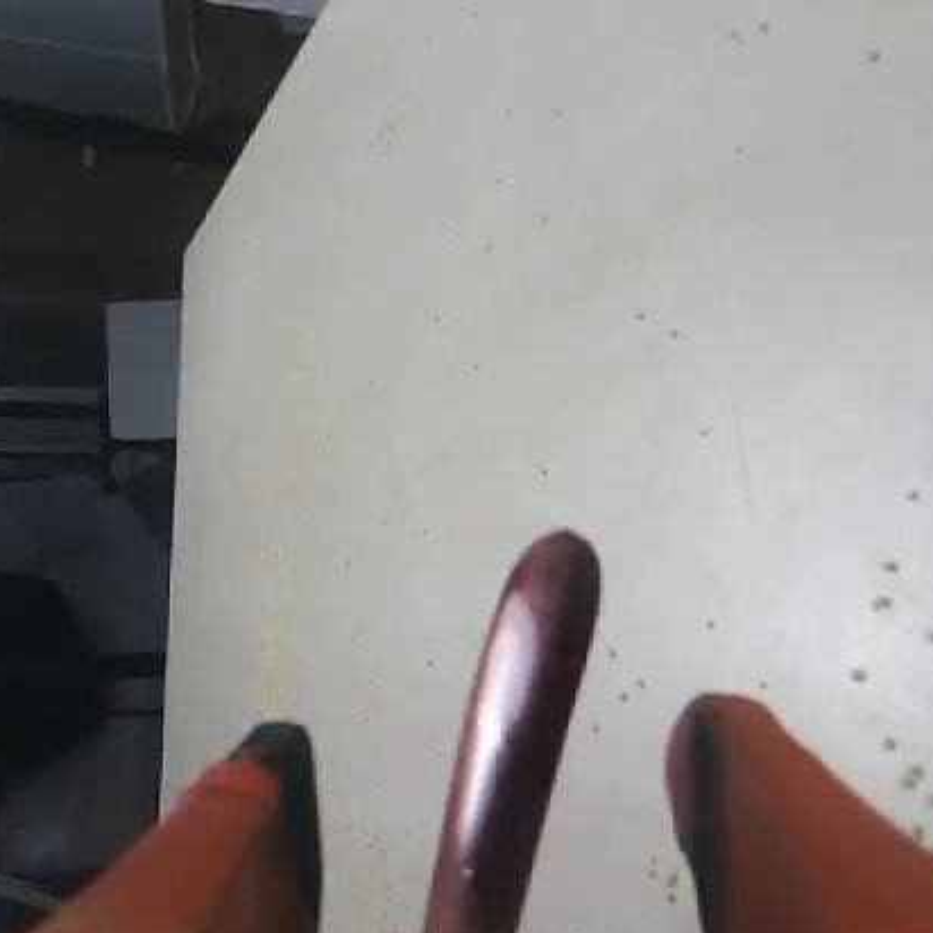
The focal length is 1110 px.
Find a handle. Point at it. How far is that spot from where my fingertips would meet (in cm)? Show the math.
Where the fingertips would meet: at (507, 810), depth ≈ 12.0 cm
Handle: at (528, 632), depth ≈ 11.6 cm
Forward = object depth - fingertip depth = 11.6 - 12.0 = -0.4 cm
Right of the fingertips ≈ 0.2 cm
Down from the fingertips ≈ -2.0 cm
Distance = sqrt(forward^2 + right^2 + down^2) = sqrt((-0.4)^2 + 0.2^2 + (-2.0)^2) = 2.0 cm
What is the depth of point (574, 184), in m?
0.248
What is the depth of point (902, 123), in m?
0.153
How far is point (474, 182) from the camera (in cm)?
30.7
